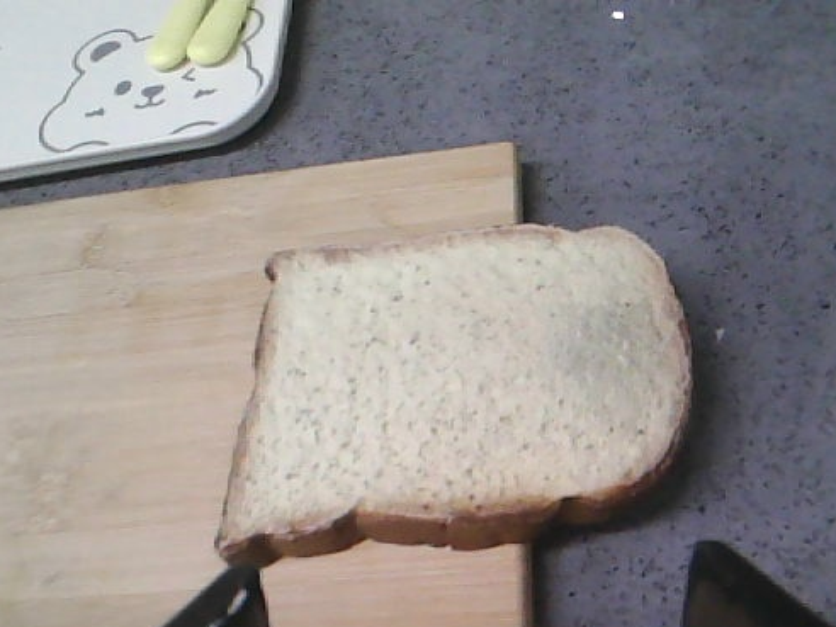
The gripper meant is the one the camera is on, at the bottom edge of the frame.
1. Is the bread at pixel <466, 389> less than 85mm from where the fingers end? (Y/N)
N
